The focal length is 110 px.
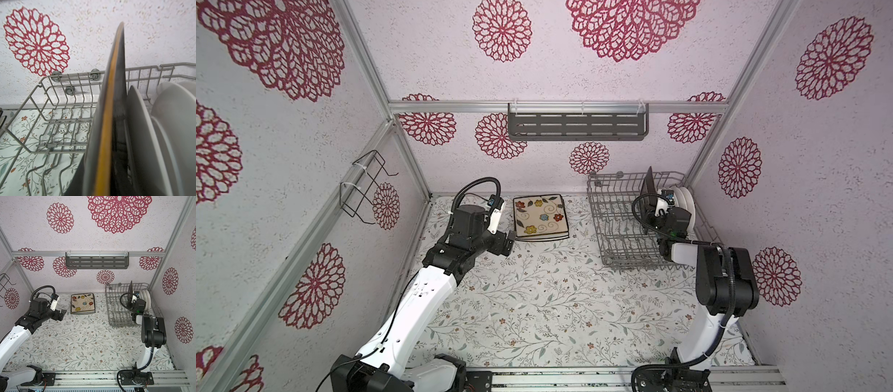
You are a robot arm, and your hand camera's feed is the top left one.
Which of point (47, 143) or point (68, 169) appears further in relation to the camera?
point (47, 143)

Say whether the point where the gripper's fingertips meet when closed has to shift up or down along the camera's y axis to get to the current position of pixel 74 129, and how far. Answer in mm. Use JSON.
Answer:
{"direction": "down", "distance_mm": 30}

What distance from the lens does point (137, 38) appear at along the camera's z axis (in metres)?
0.263

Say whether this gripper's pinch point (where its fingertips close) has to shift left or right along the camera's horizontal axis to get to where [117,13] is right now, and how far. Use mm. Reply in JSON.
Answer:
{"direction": "right", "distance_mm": 42}

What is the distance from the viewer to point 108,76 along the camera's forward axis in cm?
8.1

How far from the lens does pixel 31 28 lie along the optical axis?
0.273 metres

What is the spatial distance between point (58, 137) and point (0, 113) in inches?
7.26

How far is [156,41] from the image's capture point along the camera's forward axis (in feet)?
0.862

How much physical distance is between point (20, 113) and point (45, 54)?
0.201 metres

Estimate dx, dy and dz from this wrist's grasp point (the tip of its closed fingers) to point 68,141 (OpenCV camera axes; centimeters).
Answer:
(-7.2, 5.0, 17.4)

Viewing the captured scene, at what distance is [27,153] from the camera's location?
0.865 feet

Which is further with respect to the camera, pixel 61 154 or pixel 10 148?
pixel 10 148

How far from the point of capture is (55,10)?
0.802 feet

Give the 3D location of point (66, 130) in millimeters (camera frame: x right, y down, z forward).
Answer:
(-83, 80, 292)

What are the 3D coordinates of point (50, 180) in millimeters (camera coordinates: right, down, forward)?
(-90, 149, 216)

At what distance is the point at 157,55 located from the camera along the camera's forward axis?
284 millimetres

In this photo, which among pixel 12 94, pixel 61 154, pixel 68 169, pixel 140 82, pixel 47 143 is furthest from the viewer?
pixel 12 94

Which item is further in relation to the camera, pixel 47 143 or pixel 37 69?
pixel 37 69

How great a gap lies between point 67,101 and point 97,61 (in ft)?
0.521

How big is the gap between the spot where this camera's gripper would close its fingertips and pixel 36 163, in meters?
0.218

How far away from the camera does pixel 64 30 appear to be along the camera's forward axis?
26.9 centimetres

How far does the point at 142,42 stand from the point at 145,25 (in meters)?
0.036

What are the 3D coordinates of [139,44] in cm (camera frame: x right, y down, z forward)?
(10.5, -12.6, 27.2)

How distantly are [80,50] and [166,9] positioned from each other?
21.4 centimetres

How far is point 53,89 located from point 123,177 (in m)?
0.372

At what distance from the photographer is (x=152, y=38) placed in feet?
0.852

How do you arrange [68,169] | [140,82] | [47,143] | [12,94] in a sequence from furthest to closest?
[12,94], [140,82], [47,143], [68,169]
